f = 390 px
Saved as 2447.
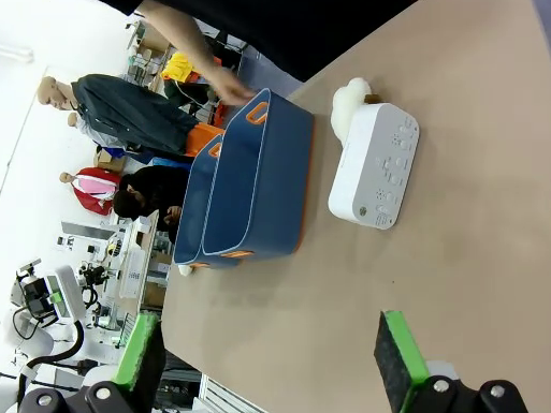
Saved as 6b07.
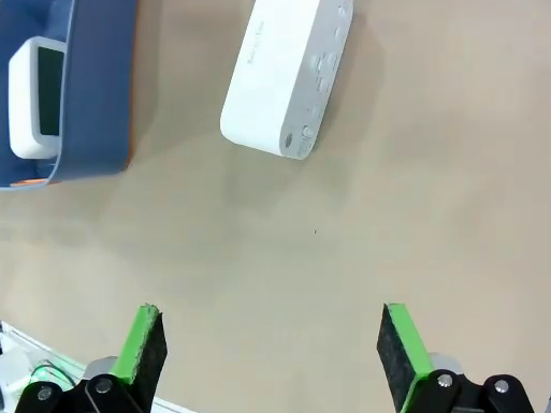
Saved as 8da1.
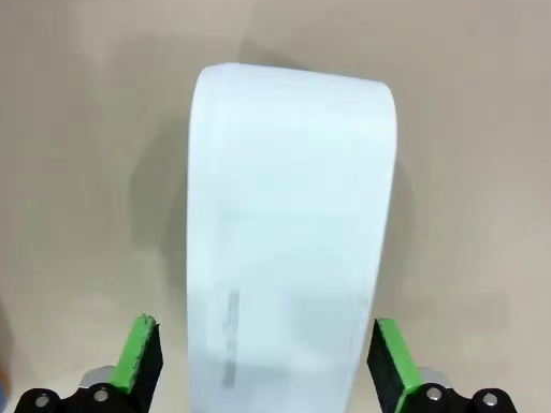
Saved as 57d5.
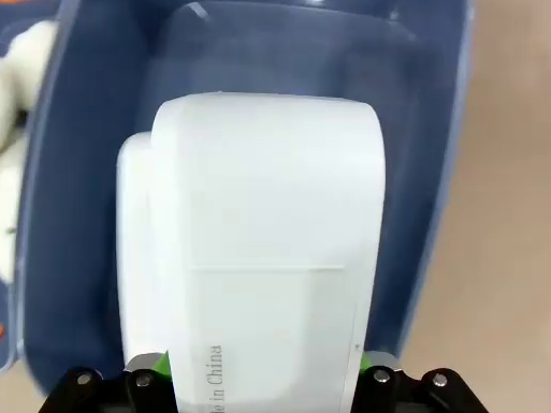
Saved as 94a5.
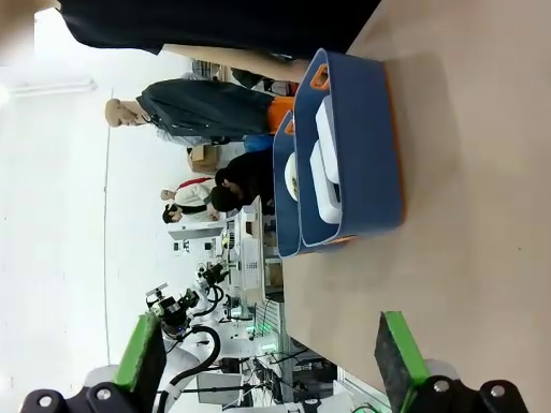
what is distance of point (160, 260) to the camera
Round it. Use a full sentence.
The camera is separated from point (160, 260) by 4.2 m.
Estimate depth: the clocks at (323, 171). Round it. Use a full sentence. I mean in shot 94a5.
The clocks at (323, 171) are at a depth of 0.6 m.
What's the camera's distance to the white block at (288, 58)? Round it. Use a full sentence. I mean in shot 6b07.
The range from the camera to the white block at (288, 58) is 0.2 m.
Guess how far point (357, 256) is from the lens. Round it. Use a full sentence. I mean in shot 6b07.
Point (357, 256) appears at a camera distance of 0.3 m.
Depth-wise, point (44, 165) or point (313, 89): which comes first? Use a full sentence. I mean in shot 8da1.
Comparing how far point (44, 165) and point (313, 89) are from the camera, the nearer is point (313, 89).
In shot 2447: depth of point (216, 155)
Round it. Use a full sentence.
From where the picture was taken, point (216, 155) is about 0.9 m away.
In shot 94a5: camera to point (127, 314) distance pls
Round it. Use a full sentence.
Point (127, 314) appears at a camera distance of 4.0 m.
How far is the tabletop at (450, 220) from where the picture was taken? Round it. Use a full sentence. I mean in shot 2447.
The camera depth at the tabletop at (450, 220) is 0.4 m.
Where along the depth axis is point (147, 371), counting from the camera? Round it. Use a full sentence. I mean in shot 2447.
The camera depth at point (147, 371) is 0.1 m.
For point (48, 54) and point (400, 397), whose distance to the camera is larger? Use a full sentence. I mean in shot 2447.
Measured from the camera, the farther of point (48, 54) and point (400, 397) is point (48, 54).
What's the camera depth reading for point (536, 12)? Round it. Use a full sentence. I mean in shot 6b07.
The camera is separated from point (536, 12) by 0.2 m.
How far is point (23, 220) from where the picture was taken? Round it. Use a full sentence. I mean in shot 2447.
From the lens, point (23, 220) is about 3.6 m away.
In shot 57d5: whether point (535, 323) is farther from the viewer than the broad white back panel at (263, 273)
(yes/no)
yes
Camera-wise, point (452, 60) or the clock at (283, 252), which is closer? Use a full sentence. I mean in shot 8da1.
Of point (452, 60) and the clock at (283, 252), the one in front from the camera's view is the clock at (283, 252).
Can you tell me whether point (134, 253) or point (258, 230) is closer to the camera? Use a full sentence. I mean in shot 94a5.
Between point (134, 253) and point (258, 230), the lens is nearest to point (258, 230).
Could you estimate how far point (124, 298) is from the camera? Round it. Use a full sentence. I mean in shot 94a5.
The range from the camera to point (124, 298) is 4.0 m.
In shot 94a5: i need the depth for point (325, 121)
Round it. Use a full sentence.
The camera's distance to point (325, 121) comes out to 0.6 m.
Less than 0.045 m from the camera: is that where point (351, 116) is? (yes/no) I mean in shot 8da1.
no
